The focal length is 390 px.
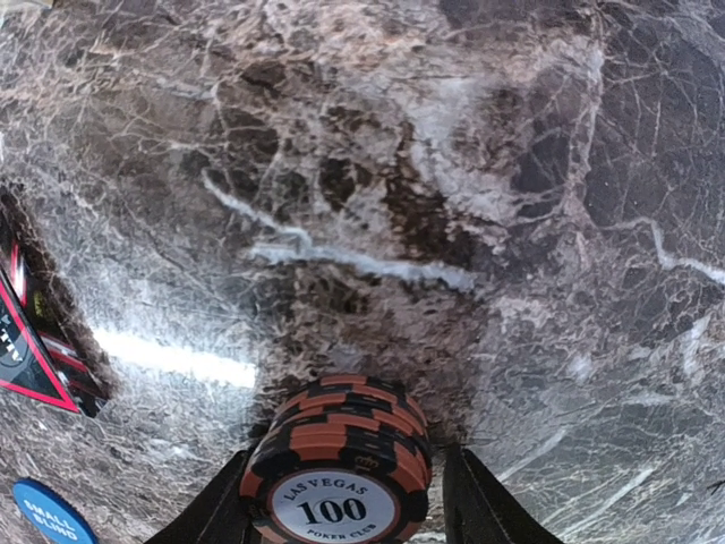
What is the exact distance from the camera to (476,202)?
7.5cm

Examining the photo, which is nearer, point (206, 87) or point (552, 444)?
point (206, 87)

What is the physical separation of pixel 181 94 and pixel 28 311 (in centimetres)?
7.2

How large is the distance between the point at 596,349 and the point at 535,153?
0.051 meters

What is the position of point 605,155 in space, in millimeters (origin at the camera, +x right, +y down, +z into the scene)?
(55, -26, 70)

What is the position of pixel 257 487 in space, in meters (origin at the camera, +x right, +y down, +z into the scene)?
(-0.019, 0.044, 0.070)

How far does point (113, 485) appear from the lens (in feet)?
0.349

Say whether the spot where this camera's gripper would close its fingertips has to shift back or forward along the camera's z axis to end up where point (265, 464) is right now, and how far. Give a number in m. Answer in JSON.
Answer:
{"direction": "back", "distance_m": 0.025}

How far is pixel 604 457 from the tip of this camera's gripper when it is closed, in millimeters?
79

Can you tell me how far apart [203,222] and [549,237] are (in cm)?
7.4

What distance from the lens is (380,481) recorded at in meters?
0.068

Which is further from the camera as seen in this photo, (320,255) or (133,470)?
(133,470)

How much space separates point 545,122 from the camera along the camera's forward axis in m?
0.069

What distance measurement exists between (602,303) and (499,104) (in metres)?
0.052

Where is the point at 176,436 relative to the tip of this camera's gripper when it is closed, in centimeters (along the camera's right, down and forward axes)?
(-5.0, -0.5, 0.3)

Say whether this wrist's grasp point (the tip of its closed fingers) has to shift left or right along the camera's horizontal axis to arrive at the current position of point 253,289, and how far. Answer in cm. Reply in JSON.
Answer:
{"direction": "left", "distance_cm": 2.2}

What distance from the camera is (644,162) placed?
7.0 cm

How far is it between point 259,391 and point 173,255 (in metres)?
0.038

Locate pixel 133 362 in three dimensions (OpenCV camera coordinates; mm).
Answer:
(-58, 23, 89)

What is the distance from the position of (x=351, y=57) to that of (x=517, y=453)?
106 millimetres

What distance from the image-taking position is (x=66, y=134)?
0.073 meters

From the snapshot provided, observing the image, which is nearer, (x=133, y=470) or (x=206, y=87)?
(x=206, y=87)

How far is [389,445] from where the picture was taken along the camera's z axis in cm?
7.0

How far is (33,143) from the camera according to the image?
73 mm

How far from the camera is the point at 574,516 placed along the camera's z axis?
103 mm
